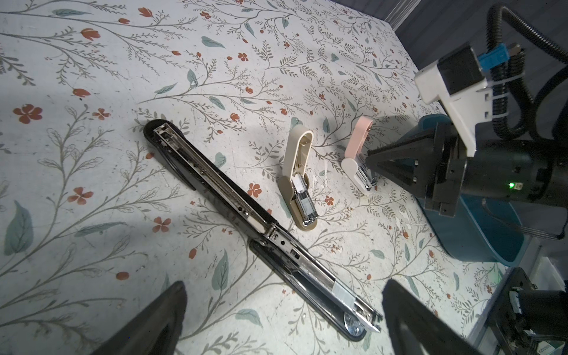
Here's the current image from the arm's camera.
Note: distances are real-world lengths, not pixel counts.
From the point at <104, 142> to the point at <180, 292> it is 0.17 m.
The camera sees the point at <71, 77> at a depth of 0.19 m.
A straight line from the point at <57, 274> to the point at <71, 77> would be 0.17 m long.
The point at <57, 274> is at a depth of 0.14 m.
The range from the camera to the point at <435, 243> is 0.33 m.
Between the point at <308, 313> and the point at <180, 292>, the lens is nearest to the point at <180, 292>.
Measured from the camera, the point at <503, 226> is 0.36 m away.
The point at <104, 142> lies at roughly 0.18 m from the camera.
